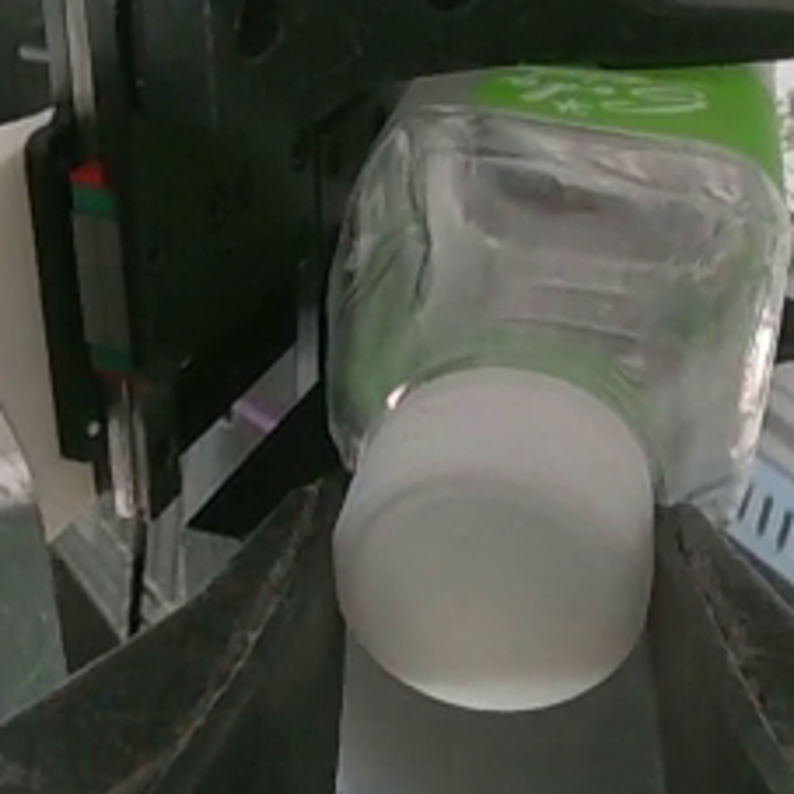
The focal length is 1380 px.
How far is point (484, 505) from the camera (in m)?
0.129
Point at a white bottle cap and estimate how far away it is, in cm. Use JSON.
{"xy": [491, 543], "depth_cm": 13.0}
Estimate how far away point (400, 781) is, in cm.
79.5
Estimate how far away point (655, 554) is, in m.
0.132
